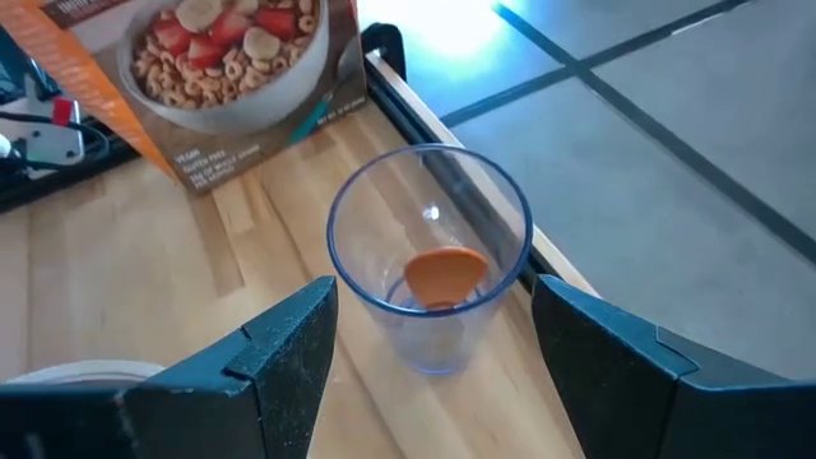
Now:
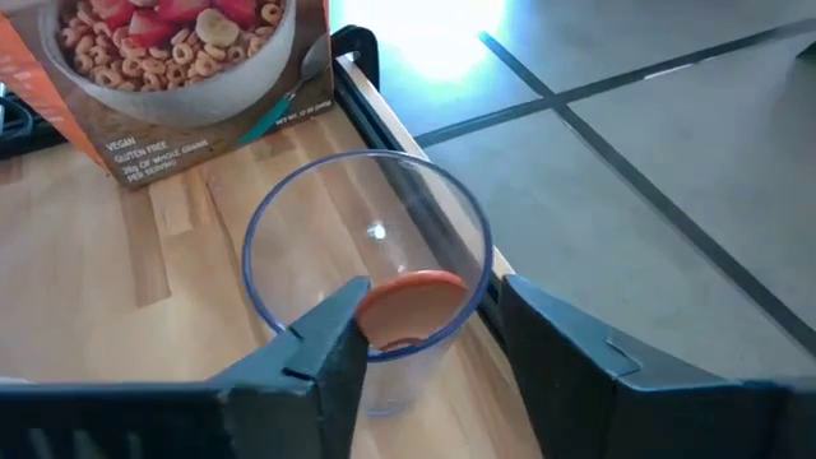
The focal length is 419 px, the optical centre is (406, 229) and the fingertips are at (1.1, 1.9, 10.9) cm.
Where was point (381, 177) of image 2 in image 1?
[423, 169]
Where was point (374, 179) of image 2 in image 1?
[416, 170]
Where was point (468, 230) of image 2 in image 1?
[508, 211]
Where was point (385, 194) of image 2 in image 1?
[427, 183]
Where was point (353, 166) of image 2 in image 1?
[398, 162]
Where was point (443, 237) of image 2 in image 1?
[488, 217]
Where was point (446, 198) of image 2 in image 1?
[485, 182]
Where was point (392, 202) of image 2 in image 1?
[434, 189]
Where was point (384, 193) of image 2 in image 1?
[426, 182]
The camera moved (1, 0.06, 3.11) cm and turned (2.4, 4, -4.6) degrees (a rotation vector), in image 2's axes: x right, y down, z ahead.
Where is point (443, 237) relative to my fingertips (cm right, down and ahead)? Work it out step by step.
Match in image 1: (488, 217)
Lens distortion: small
With the camera's turn undone = (488, 217) rotated by (-2.4, -4, 4.6) degrees = (458, 240)
Parallax in x = 458 - 443 = 15 px
Pixels from centre = 458 - 406 = 52 px
Depth = (focal length · move right - pixels from centre · move ahead) / parallax = (419 · 1 - 52 · 3.11) / 15 = (419 - 161.72) / 15 = 257.28 / 15 = 17.2 cm
Right of the camera = (x - centre x) · depth / focal length = (443 - 406) · 17.2 / 419 = 1.5 cm
Down from the camera = (y - centre y) · depth / focal length = (237 - 229) · 17.2 / 419 = 0.3 cm
Offset = (right, down, depth) - fingertips = (1.5, 0.3, 17.2) - (1.1, 1.9, 10.9) = (0.4, -1.6, 6.3) cm
Between the fingers? no
